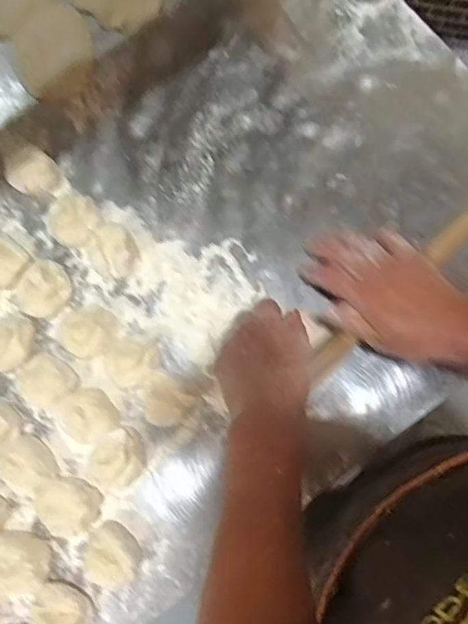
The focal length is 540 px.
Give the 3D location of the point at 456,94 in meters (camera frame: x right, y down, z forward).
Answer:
(0.234, -0.229, 0.586)

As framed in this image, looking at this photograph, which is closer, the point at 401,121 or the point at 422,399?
the point at 422,399

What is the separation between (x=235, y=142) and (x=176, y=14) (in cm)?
16.4

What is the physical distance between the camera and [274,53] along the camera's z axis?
0.59 m

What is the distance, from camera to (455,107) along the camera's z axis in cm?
58.4

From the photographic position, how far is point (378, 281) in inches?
19.40

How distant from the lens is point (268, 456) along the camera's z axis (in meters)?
0.37

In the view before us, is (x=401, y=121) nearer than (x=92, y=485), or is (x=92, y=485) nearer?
(x=92, y=485)

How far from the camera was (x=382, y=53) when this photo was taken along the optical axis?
23.39 inches

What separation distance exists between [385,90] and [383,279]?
0.23 meters

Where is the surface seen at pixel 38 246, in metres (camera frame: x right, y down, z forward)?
(-0.202, -0.067, 0.546)

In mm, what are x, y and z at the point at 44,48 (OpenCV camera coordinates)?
(-206, -287, 580)

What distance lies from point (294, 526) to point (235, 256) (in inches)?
11.10

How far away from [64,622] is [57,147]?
457mm

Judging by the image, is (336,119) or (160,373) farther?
(336,119)

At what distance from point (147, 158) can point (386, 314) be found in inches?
11.61

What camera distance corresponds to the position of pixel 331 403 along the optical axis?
513mm

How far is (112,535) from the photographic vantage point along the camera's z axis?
0.46 metres

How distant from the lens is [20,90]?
22.75 inches

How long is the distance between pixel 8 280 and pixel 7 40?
0.27 metres

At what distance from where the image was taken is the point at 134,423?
511 millimetres
